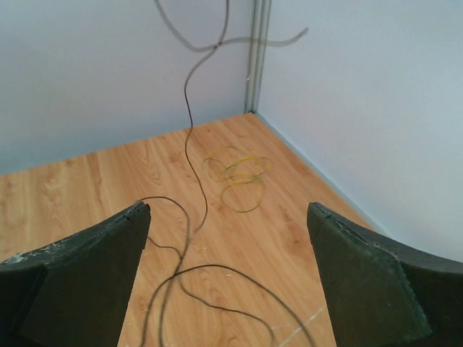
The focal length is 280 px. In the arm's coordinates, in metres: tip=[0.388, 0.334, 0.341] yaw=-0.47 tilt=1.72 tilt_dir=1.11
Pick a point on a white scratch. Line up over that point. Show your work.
White scratch: pixel (294, 332)
Going straight down, the gripper lands: below the picture
Offset right in the picture ≈ 0.120 m
Offset up in the picture ≈ 0.050 m
Picture right, in the arm's axes = (cos(yaw), sin(yaw)) = (cos(-0.47), sin(-0.47)) = (0.892, -0.453)
Picture up, in the arm's axes = (-sin(yaw), cos(yaw)) = (0.453, 0.892)
Move = offset right * picture right + offset up * picture up = 0.120 * (0.892, -0.453) + 0.050 * (0.453, 0.892) = (0.130, -0.010) m
Target = tip + move = (0.388, 0.334) + (0.130, -0.010) = (0.518, 0.324) m
Distance to move = sqrt(0.130^2 + (-0.010)^2) = 0.130 m
Lined up already (within 0.02 m)? 0.130 >= 0.02, so no
